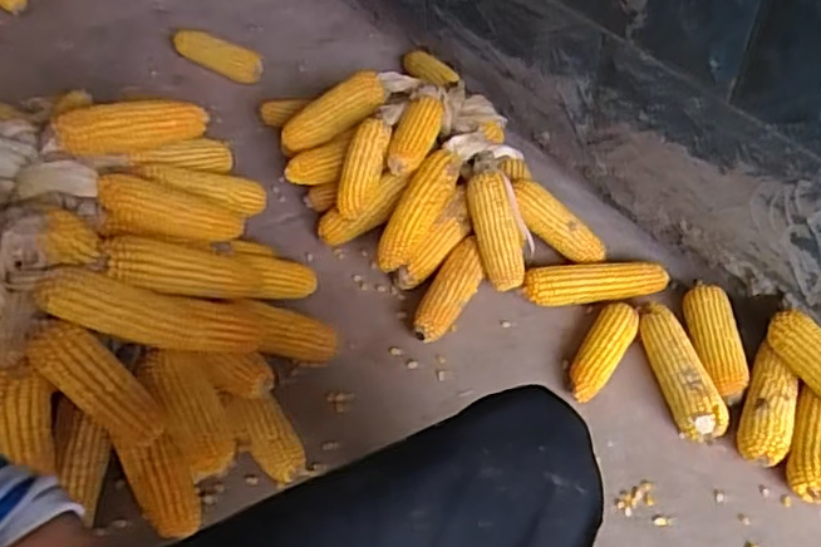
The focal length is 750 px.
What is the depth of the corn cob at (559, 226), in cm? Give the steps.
Endpoints: (513, 180), (603, 260)
Actual span ≈ 17.5 cm
Span in the image = sqrt((603 - 513)^2 + (260 - 180)^2) = 120 px
Depth = focal length * actual span / span in the image = 750 * 17.5 / 120 = 109.4 cm
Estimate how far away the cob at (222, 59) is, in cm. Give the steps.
Endpoints: (170, 38), (262, 72)
Actual span ≈ 18.0 cm
Span in the image = sqrt((262 - 170)^2 + (72 - 38)^2) = 98 px
Depth = focal length * actual span / span in the image = 750 * 18.0 / 98 = 137.8 cm
